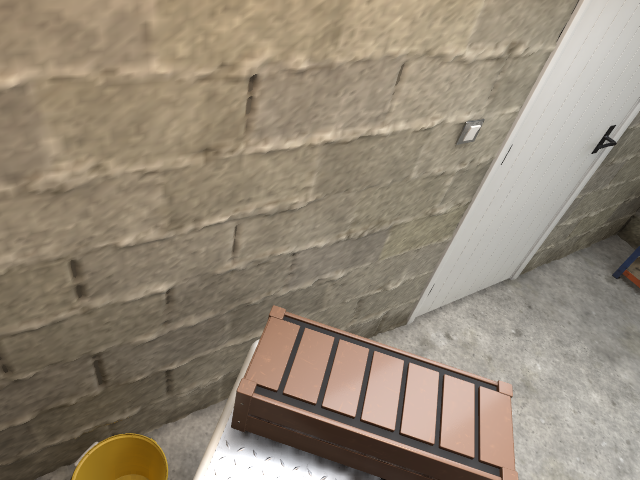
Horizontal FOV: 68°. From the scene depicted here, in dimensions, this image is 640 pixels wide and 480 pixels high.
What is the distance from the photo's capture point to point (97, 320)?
1.252 metres

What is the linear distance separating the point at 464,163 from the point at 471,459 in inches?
42.61

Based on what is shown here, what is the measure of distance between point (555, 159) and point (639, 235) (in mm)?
1808

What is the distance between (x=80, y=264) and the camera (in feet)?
3.589

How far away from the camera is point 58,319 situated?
116.9 centimetres

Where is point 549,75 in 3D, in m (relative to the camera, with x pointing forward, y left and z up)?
(1.542, -0.751, 0.538)

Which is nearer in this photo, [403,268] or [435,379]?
[435,379]

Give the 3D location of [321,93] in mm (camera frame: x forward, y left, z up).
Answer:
(1117, -4, 347)

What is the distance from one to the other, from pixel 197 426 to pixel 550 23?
1864 millimetres

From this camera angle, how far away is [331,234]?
1.544 metres

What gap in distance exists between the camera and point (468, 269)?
240.8 centimetres

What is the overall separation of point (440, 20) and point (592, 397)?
2.087 m

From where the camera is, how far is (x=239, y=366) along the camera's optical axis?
1.835 metres

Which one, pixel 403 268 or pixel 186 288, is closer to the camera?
pixel 186 288

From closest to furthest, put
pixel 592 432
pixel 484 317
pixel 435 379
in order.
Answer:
pixel 435 379 → pixel 592 432 → pixel 484 317

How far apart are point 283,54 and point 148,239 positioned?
0.537 meters

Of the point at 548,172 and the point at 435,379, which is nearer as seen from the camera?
the point at 435,379

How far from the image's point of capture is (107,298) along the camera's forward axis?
3.979ft

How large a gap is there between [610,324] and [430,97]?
2185mm

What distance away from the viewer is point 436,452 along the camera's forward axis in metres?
0.842

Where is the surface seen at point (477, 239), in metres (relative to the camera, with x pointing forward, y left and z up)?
(2.202, -0.736, 0.002)

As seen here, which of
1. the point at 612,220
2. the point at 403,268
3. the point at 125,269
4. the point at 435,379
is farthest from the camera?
the point at 612,220

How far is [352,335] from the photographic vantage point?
98.1cm
